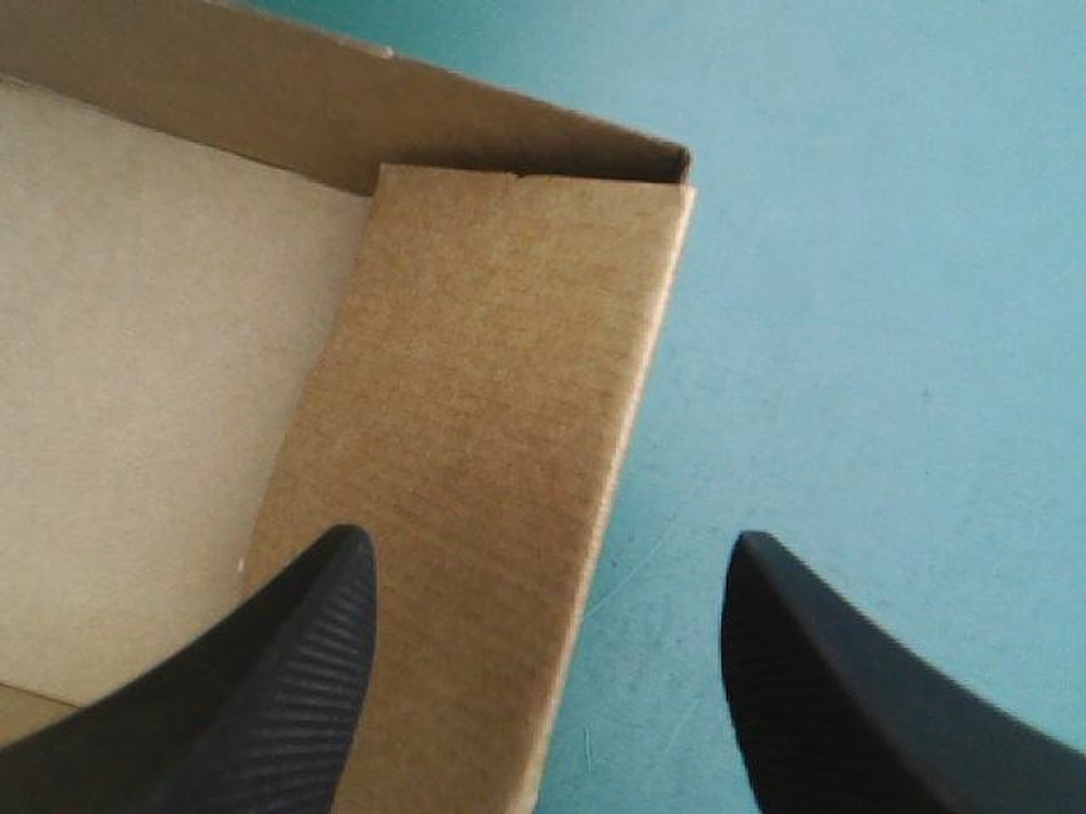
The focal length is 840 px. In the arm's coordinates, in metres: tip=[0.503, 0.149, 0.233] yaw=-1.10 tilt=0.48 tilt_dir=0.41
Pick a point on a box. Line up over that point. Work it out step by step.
Box: pixel (243, 372)
Where the gripper would land: (539, 553)
Error right in the image: about -0.091 m
Error up in the image: about 0.045 m
Image right, in the arm's axes = (cos(yaw), sin(yaw)) = (cos(-1.10), sin(-1.10)) = (0.454, -0.891)
Image up, in the arm's axes = (-sin(yaw), cos(yaw)) = (0.891, 0.454)
Move = error right * image right + error up * image up = -0.091 * (0.454, -0.891) + 0.045 * (0.891, 0.454) = (-0.001, 0.102) m
Goal = tip + move = (0.503, 0.149) + (-0.001, 0.102) = (0.502, 0.251) m
Length of the move = sqrt((-0.001)^2 + 0.102^2) = 0.102 m
Lined up to begin with (within 0.02 m)? 0.102 >= 0.02, so no
